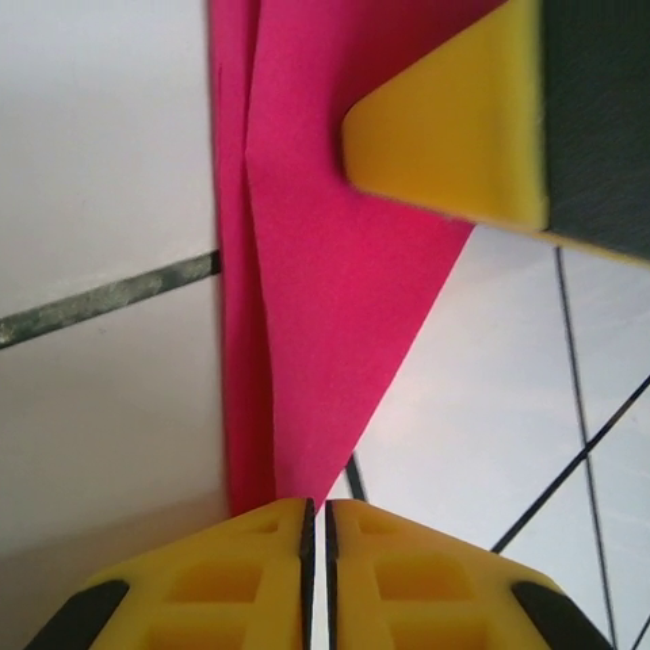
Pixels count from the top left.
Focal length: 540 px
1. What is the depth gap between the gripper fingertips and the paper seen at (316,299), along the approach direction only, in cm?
3 centimeters.
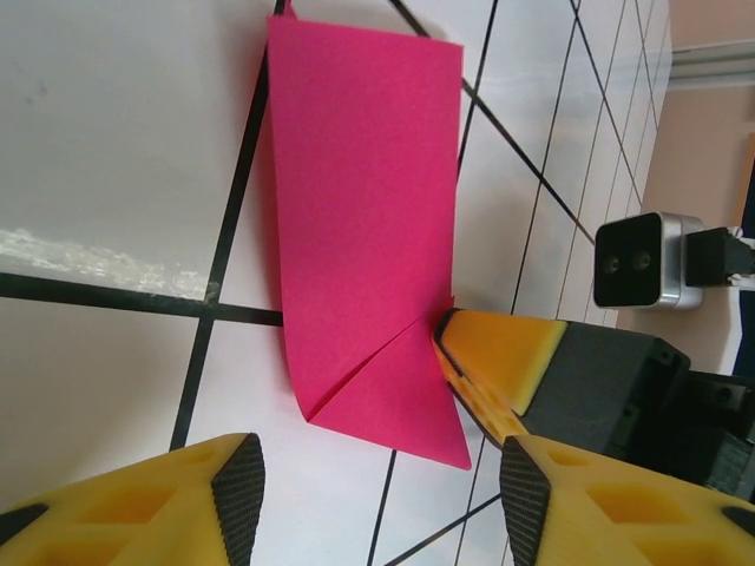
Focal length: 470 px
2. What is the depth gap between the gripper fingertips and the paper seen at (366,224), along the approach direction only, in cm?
7 centimeters.
